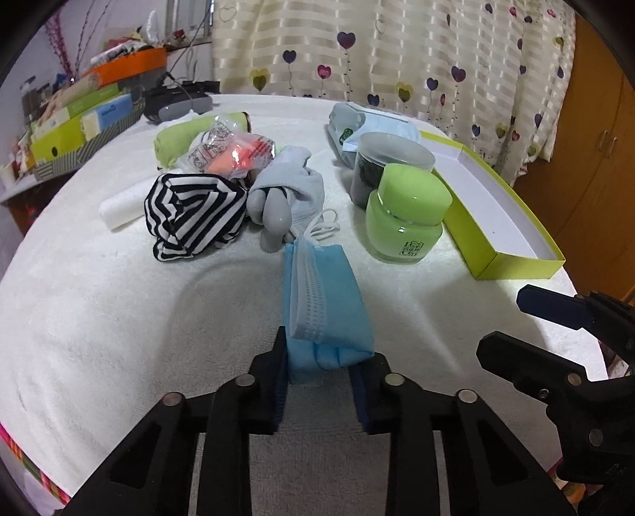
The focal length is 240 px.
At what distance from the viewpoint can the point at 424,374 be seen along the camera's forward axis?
0.403 ft

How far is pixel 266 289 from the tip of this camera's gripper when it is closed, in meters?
0.042

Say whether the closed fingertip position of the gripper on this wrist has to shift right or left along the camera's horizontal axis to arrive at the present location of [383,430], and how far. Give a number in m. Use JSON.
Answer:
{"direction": "right", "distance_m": 0.022}

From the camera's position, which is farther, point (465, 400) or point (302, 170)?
point (302, 170)

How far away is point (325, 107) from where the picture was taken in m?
0.448

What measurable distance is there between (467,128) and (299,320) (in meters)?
1.032

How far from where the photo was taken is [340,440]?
9.6 cm

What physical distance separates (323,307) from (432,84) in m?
0.863

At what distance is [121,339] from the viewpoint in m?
0.109

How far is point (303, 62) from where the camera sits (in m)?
0.532

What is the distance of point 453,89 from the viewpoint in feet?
2.033

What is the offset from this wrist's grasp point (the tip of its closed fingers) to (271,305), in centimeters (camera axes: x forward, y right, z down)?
(1.1, -2.7, -1.4)

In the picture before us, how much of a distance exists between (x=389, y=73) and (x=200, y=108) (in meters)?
0.591

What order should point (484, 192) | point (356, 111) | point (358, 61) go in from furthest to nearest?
point (358, 61)
point (484, 192)
point (356, 111)

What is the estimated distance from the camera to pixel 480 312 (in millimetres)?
155

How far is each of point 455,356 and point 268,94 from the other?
2.544 feet

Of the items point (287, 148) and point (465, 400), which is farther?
point (287, 148)

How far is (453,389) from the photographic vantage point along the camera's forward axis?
0.382ft

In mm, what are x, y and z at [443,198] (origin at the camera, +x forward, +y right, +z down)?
(138, 82, -46)

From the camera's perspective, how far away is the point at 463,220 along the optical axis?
0.186 m

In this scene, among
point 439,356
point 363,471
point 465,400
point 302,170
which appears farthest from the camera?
point 302,170

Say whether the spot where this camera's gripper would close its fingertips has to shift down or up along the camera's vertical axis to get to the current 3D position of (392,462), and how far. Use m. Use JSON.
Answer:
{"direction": "down", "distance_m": 0.016}

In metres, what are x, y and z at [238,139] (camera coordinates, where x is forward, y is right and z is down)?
(0.163, -0.060, -0.100)

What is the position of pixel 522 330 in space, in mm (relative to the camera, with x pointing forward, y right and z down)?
(148, 174, 51)

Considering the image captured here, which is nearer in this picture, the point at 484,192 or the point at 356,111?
the point at 356,111

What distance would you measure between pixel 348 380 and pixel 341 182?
0.629 ft

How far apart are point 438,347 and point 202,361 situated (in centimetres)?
13.9
